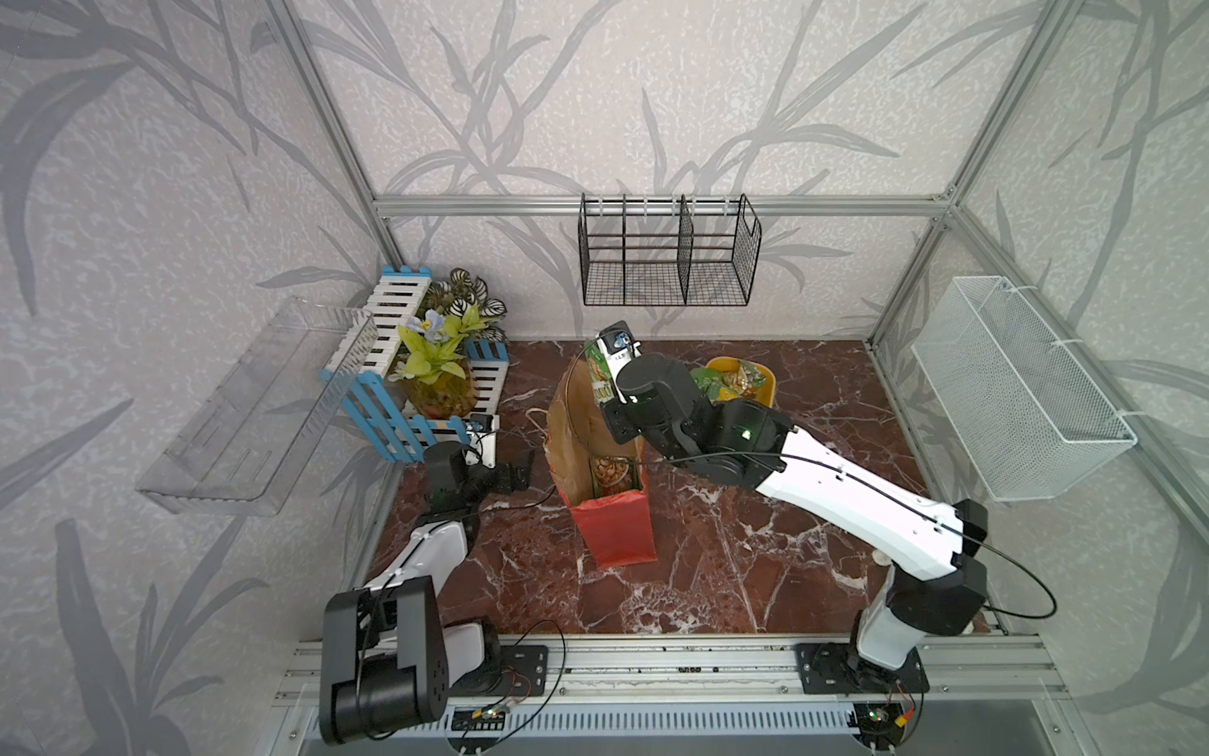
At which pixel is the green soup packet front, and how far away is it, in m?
(613, 474), 0.959 m
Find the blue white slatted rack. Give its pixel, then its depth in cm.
(358, 377), 79.3 cm
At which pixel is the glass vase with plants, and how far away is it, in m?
(456, 306), 0.899 m
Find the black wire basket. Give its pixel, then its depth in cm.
(633, 251), 108.3 cm
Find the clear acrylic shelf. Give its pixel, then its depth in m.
(249, 445), 0.685 m
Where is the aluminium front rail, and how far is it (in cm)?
(558, 670), 75.8 cm
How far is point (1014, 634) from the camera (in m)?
0.833
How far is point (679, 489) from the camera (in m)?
0.965
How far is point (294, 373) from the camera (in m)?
0.772
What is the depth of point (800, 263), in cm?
110.5
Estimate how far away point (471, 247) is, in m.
1.062
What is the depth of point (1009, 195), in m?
0.845
